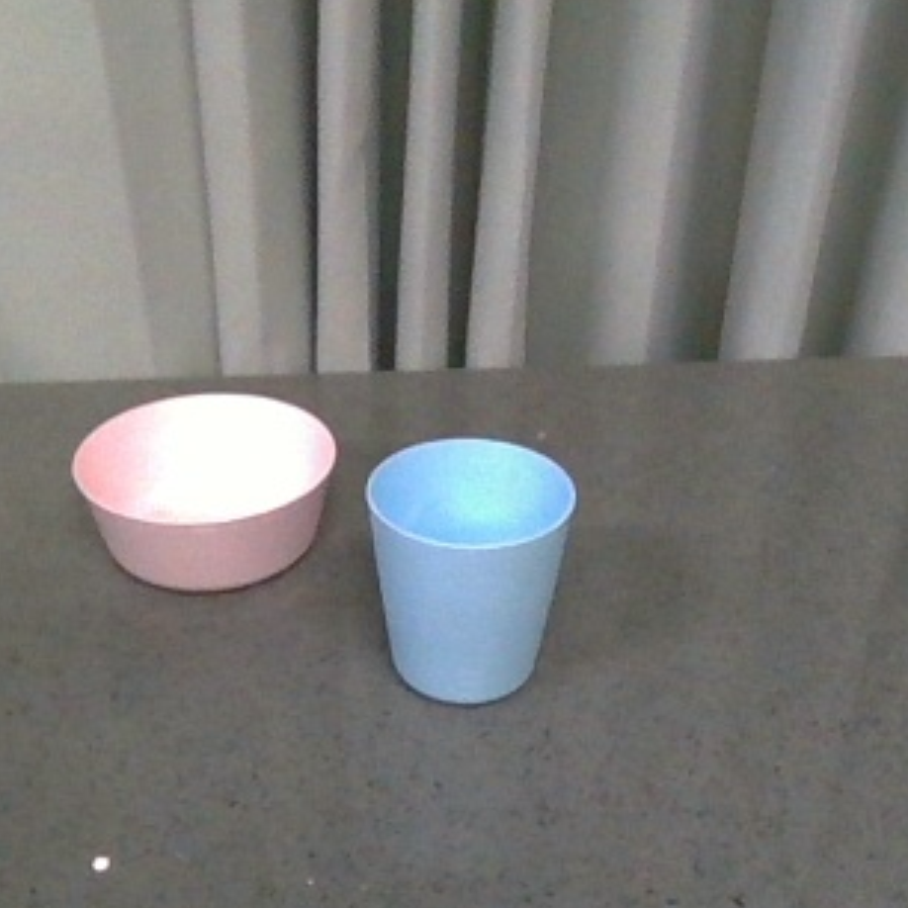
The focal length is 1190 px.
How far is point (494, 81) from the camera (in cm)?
61.3
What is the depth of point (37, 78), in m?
0.612
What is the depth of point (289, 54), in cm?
60.6
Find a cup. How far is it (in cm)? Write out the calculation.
Pixel: (473, 517)
Edges: (471, 440), (471, 704)
Size in pixels = 704 - 440 = 264 px
Physical size ≈ 10.3 cm
Distance from the camera = focal length × physical size / size in pixels = 1190 × 10.3 / 264 = 46.4 cm
